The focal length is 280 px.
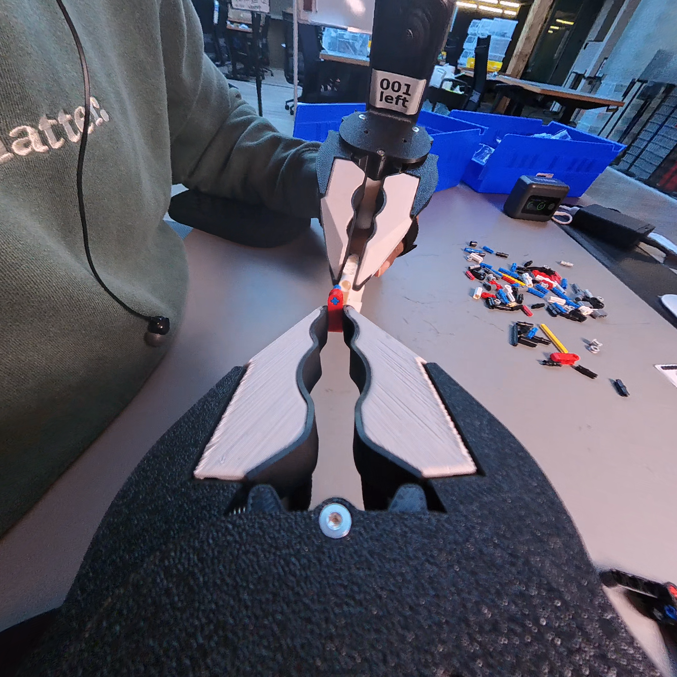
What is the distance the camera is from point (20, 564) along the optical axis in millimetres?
134

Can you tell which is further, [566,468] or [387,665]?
[566,468]

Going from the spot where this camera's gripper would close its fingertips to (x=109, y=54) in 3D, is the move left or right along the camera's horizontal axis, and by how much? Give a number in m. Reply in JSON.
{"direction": "left", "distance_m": 0.147}

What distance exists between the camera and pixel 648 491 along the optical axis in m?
0.191

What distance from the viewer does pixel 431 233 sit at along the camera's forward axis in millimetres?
428

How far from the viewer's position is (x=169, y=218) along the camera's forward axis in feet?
1.244

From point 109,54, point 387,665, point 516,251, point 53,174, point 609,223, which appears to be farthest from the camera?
point 609,223

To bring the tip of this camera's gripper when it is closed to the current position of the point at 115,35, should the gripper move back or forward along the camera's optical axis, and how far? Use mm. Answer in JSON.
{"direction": "forward", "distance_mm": 35}

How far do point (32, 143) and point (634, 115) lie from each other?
6.441 m

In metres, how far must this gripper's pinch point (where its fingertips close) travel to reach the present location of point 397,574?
0.120

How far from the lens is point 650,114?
3.750 m

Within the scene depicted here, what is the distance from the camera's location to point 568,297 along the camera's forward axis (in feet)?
1.113

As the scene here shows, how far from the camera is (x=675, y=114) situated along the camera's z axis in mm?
3507

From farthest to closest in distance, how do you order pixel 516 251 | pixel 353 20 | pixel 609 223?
pixel 353 20
pixel 609 223
pixel 516 251

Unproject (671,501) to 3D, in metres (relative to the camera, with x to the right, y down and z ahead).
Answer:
(0.221, 0.108, 0.189)

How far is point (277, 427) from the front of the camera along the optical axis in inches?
2.91

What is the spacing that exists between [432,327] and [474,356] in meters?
0.047

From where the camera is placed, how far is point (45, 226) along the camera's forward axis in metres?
0.148

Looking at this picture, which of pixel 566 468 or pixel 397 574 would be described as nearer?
pixel 397 574

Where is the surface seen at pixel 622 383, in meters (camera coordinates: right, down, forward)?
(0.250, 0.040, 0.251)

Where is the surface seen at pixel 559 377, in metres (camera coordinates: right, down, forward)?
(0.198, 0.035, 0.255)

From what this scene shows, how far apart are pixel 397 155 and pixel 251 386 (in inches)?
8.18

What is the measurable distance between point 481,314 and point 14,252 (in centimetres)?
34.9

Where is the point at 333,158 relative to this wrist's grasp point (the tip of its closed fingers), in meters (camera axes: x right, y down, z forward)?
(-0.004, -0.119, 0.058)

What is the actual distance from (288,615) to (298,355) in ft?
0.223

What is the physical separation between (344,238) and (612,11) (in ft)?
24.172

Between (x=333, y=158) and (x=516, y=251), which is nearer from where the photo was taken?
(x=333, y=158)
